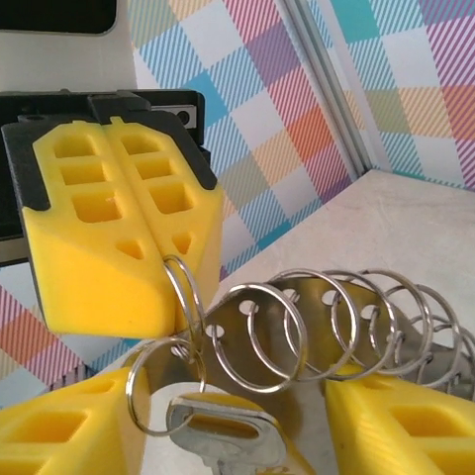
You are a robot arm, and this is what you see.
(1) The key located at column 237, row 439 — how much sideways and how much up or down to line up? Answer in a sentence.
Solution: Aiming the tool tip at the key located at column 237, row 439 without moving forward requires 0.000 metres right and 0.004 metres down.
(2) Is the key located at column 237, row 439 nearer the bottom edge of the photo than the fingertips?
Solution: Yes.
